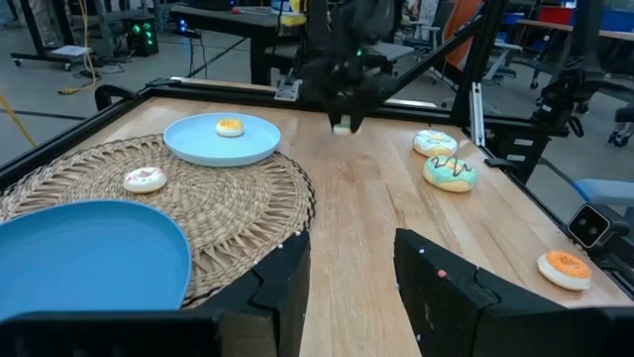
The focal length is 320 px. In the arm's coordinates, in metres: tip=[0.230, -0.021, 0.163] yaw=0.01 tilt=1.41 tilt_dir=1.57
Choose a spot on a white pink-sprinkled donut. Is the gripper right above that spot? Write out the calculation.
White pink-sprinkled donut: pixel (146, 178)
Spot straight below the gripper: below the image
Gap right in the image ≈ -0.213 m
Gap up in the image ≈ 0.262 m
Image right, in the arm's axes = (cos(yaw), sin(yaw)) = (cos(0.01), sin(0.01)) = (1.000, 0.010)
Image up, in the arm's axes = (-sin(yaw), cos(yaw)) = (-0.010, 1.000)
Move = gap right · image right + gap up · image up = -0.213 · (1.000, 0.010) + 0.262 · (-0.010, 1.000) = (-0.216, 0.260) m
New position = tip + move = (0.230, -0.021) + (-0.216, 0.260) = (0.014, 0.239) m
Distance to move = √((-0.216)² + 0.260²) = 0.338 m
Lined up (within 0.02 m)? 0.338 ≥ 0.02, so no
